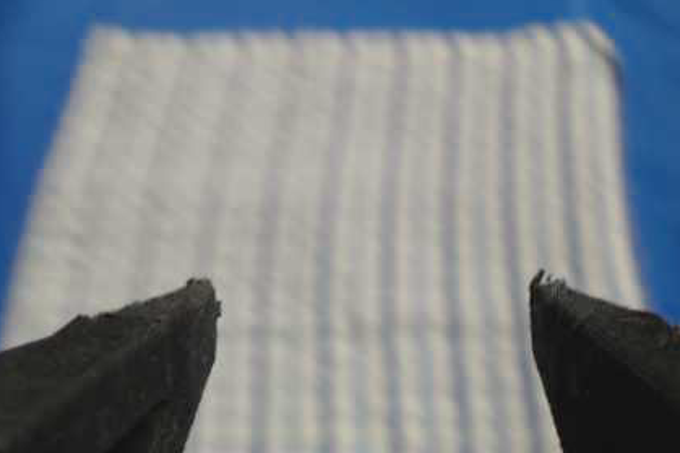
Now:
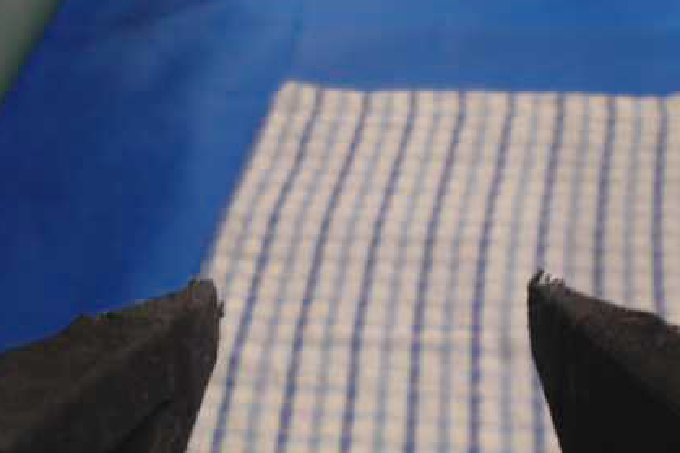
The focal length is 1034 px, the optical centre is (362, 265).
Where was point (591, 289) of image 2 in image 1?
[443, 257]
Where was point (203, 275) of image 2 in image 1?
[18, 262]
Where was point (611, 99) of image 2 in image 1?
[453, 40]
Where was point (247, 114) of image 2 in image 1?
[57, 67]
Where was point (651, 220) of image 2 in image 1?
[501, 175]
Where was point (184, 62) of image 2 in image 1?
out of view
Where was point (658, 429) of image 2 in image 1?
on the gripper
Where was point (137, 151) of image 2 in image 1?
out of view
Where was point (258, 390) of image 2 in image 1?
hidden
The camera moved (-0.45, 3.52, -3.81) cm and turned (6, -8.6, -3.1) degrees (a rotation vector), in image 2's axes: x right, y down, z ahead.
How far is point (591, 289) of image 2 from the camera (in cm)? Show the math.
In image 1: (443, 257)
Lens distortion: small
Without the rotation = (443, 257) rotated by (-6, 8.6, 3.1) degrees = (600, 376)
Shift in y = 376 − 289 = 87 px
Pixels from centre = 376 − 265 = 111 px
Depth = (focal length × move down − pixels from centre × move ahead) / shift = (1034 × 3.52 − 111 × (-3.81)) / 87 = (3639.68 − (-422.91)) / 87 = 4062.59 / 87 = 46.7 cm
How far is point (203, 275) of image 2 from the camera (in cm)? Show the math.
In image 1: (18, 262)
Lens distortion: small
Without the rotation = (18, 262) rotated by (-6, 8.6, 3.1) degrees = (180, 355)
Shift in y = 355 − 275 = 80 px
Pixels from centre = 355 − 265 = 90 px
Depth = (focal length × move down − pixels from centre × move ahead) / shift = (1034 × 3.52 − 90 × (-3.81)) / 80 = (3639.68 − (-342.9)) / 80 = 3982.58 / 80 = 49.8 cm
